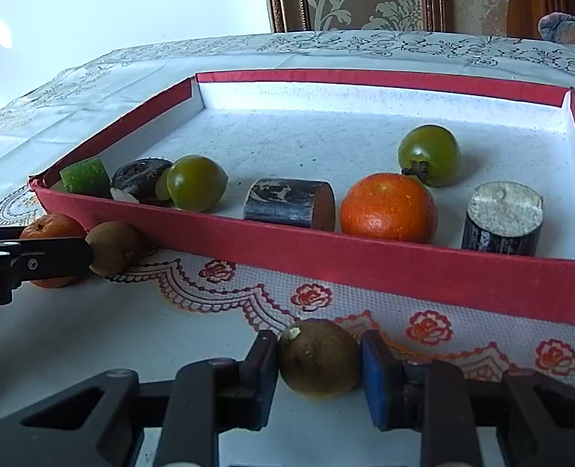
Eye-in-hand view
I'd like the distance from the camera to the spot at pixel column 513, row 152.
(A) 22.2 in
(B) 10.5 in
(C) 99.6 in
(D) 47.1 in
B
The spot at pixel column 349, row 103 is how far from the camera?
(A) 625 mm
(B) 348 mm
B
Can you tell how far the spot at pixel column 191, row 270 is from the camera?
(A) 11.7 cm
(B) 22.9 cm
B
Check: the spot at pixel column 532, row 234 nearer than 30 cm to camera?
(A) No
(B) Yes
B
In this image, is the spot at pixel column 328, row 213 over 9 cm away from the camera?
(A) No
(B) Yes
B
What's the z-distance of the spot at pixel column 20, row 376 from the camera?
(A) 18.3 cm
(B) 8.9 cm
A
